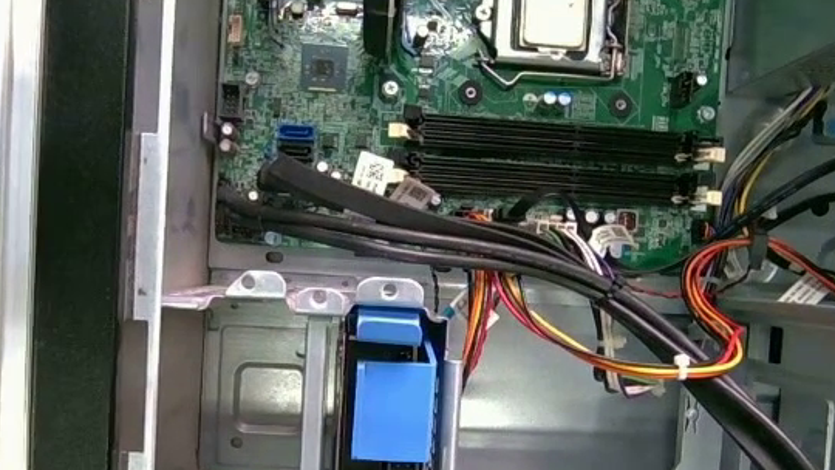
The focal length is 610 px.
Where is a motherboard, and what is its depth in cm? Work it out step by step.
Location: (456, 65)
Endpoints: (221, 72), (720, 94)
Apparent span = sqrt((720 - 221)**2 + (94 - 72)**2) = 499 px
Physical span ~ 24.5 cm
Distance from the camera = focal length * physical span / apparent span = 610 * 24.5 / 499 = 29.9 cm
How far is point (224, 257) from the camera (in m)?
0.298
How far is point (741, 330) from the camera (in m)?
0.241
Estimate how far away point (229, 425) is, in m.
0.310
